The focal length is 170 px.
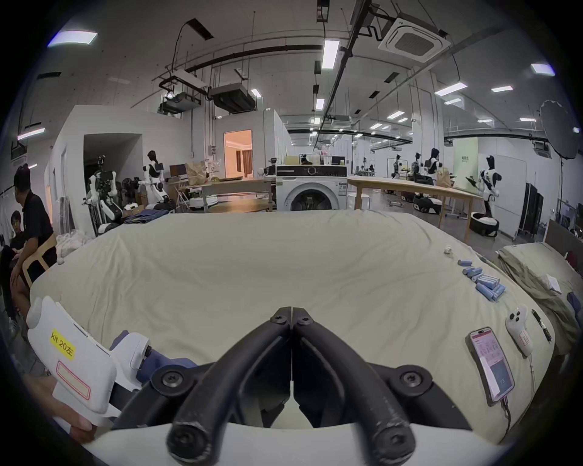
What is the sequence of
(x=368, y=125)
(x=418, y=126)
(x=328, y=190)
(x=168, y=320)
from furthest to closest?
(x=368, y=125) → (x=418, y=126) → (x=328, y=190) → (x=168, y=320)

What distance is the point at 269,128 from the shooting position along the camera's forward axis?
5.496 meters

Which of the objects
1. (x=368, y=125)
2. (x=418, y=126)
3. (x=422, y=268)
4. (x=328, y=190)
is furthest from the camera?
(x=368, y=125)

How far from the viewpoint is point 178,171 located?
4472 mm

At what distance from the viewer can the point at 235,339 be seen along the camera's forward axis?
23.2 centimetres

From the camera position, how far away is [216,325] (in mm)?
253

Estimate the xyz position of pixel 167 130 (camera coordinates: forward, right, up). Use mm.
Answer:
(3971, -4017, 3326)

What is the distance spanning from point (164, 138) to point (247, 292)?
243.38 inches

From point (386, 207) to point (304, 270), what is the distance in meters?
4.059

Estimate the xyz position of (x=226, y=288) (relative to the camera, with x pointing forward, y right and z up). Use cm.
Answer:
(35.0, -14.3, -12.1)

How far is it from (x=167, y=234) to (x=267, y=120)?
246.41 inches

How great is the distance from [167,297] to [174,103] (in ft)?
20.740

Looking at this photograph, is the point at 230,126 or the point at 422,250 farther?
the point at 230,126

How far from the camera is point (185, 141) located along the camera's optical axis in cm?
486.3

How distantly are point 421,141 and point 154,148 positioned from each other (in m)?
8.711

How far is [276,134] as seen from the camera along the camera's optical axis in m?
5.790

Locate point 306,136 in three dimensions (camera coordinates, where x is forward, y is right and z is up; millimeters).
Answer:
(7163, 684, 4485)

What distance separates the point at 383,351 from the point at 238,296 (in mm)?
283

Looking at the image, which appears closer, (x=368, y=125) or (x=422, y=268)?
(x=422, y=268)

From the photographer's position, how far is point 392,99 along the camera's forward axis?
5136 millimetres

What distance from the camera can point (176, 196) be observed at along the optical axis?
13.108 ft

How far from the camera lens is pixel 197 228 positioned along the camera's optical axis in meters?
0.743

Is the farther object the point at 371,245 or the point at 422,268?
the point at 371,245
